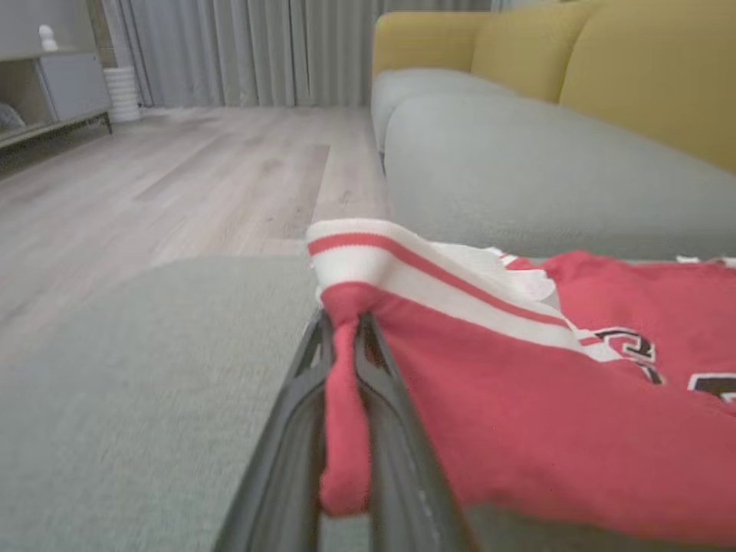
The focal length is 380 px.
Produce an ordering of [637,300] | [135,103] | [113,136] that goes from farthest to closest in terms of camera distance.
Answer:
1. [135,103]
2. [113,136]
3. [637,300]

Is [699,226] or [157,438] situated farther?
[699,226]

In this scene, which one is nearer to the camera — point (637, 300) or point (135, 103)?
point (637, 300)

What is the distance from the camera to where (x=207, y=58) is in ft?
10.09

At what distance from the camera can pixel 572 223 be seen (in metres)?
0.49

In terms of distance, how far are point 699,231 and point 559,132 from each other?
0.41 metres

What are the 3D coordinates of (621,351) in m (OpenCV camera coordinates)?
(0.140, 0.042, 0.213)

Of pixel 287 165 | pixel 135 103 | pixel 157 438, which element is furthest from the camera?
pixel 135 103

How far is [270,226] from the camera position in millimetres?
1238

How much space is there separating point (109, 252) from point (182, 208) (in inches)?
13.57

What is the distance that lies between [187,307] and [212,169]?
1670mm

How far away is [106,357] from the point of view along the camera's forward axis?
0.23 metres

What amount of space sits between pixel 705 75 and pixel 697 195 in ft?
1.55

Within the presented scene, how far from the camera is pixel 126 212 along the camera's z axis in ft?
4.27

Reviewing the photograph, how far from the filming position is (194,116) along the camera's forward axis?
2878mm

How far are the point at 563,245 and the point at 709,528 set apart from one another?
402 millimetres

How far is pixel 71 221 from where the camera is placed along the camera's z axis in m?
1.22

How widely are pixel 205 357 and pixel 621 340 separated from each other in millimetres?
245

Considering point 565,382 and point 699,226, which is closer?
point 565,382

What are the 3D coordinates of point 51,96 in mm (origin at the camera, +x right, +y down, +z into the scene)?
(-1631, -935, 1806)

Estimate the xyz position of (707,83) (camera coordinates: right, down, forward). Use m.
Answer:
(0.704, -0.400, 0.800)

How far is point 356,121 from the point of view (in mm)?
2761

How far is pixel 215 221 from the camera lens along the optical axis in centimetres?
125.5
